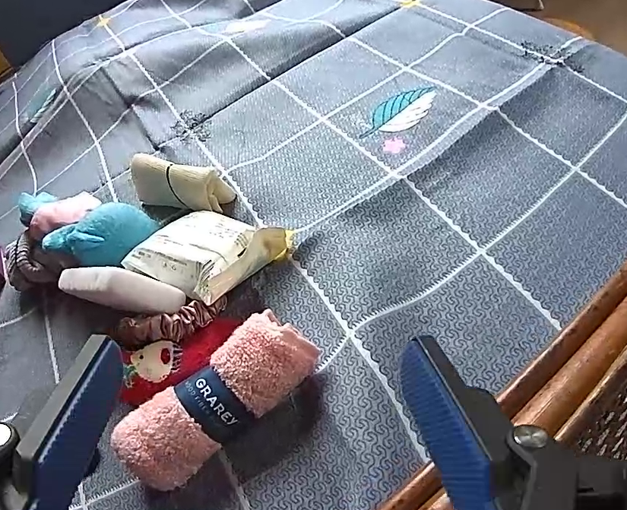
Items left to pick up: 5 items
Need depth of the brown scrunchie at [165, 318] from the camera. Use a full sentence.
In this image, the depth of the brown scrunchie at [165, 318] is roughly 285 millimetres.
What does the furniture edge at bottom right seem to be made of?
Wood or rattan
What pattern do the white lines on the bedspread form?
A grid of squares
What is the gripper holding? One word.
Nothing
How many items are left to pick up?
There are 5 items left to pick up.
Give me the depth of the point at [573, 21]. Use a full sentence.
From where the picture was taken, the point at [573, 21] is about 1252 millimetres away.
